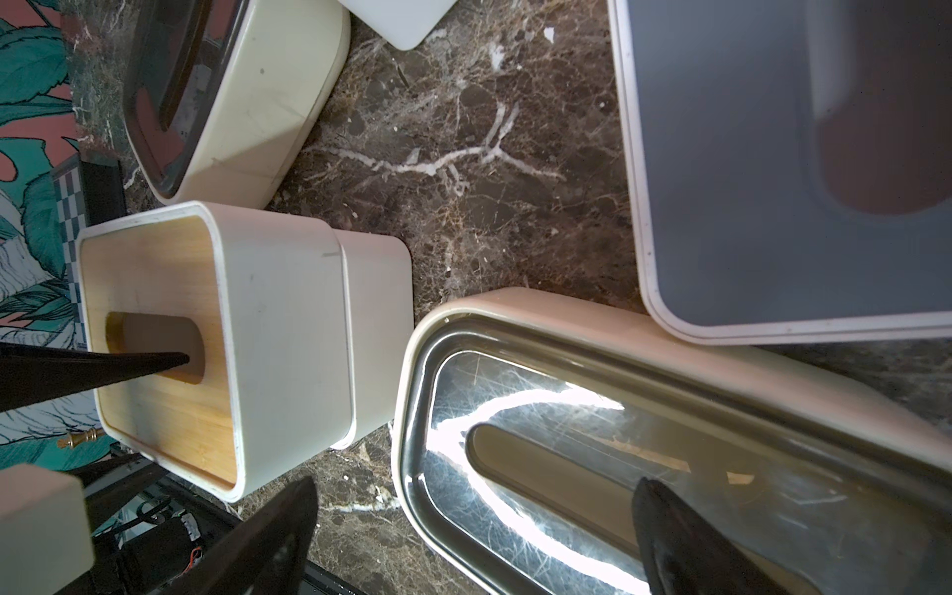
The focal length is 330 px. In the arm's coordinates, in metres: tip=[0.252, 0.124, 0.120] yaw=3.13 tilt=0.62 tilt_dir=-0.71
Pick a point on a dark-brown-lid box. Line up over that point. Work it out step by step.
Dark-brown-lid box: at (670, 464)
Spot straight below the gripper: (527, 433)
Offset right in the image ~ 0.049 m
Offset up in the image ~ 0.001 m
Image right, in the arm's axes = (cos(yaw), sin(yaw)) = (cos(3.13), sin(3.13)) = (-1.000, 0.012)
Image up, in the arm's axes = (-sin(yaw), cos(yaw)) = (-0.012, -1.000)
Move = offset right * image right + offset up * image up = 0.049 * (-1.000, 0.012) + 0.001 * (-0.012, -1.000) = (-0.049, 0.000) m
Goal = tip + move = (0.252, 0.124) + (-0.049, 0.000) = (0.203, 0.124) m
Length of the move = sqrt((-0.049)**2 + 0.000**2) = 0.049 m
Already lined up (within 0.02 m)? 0.049 >= 0.02, so no
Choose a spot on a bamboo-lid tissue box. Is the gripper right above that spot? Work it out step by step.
Bamboo-lid tissue box: at (278, 350)
Spot straight below the gripper: (527, 433)
Offset right in the image ~ -0.105 m
Offset up in the image ~ 0.027 m
Image right, in the arm's axes = (cos(yaw), sin(yaw)) = (cos(3.13), sin(3.13)) = (-1.000, 0.012)
Image up, in the arm's axes = (-sin(yaw), cos(yaw)) = (-0.012, -1.000)
Move = offset right * image right + offset up * image up = -0.105 * (-1.000, 0.012) + 0.027 * (-0.012, -1.000) = (0.105, -0.028) m
Goal = tip + move = (0.252, 0.124) + (0.105, -0.028) = (0.357, 0.096) m
Length of the move = sqrt(0.105**2 + (-0.028)**2) = 0.109 m
Lined up (within 0.02 m)? 0.109 >= 0.02, so no
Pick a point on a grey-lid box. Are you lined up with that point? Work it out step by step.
Grey-lid box: at (746, 180)
Spot straight below the gripper: (527, 433)
Offset right in the image ~ 0.065 m
Offset up in the image ~ 0.086 m
Image right, in the arm's axes = (cos(yaw), sin(yaw)) = (cos(3.13), sin(3.13)) = (-1.000, 0.012)
Image up, in the arm's axes = (-sin(yaw), cos(yaw)) = (-0.012, -1.000)
Move = offset right * image right + offset up * image up = 0.065 * (-1.000, 0.012) + 0.086 * (-0.012, -1.000) = (-0.066, -0.085) m
Goal = tip + move = (0.252, 0.124) + (-0.066, -0.085) = (0.186, 0.039) m
Length of the move = sqrt((-0.066)**2 + (-0.085)**2) = 0.108 m
Lined up (within 0.02 m)? 0.108 >= 0.02, so no
